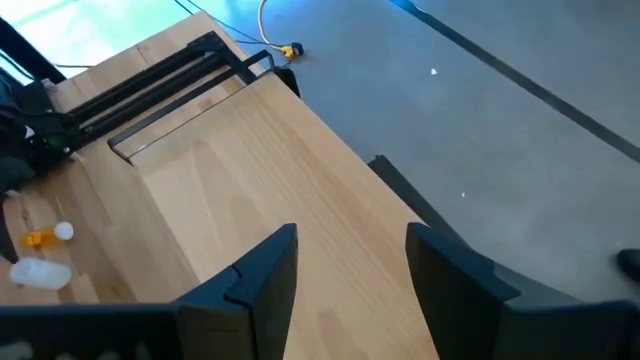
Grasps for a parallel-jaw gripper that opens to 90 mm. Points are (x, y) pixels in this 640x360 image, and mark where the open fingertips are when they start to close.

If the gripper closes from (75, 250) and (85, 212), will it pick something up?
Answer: No

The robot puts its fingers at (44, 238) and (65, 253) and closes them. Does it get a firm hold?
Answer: No

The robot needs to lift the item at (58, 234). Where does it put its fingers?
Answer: [[63, 244], [71, 219]]

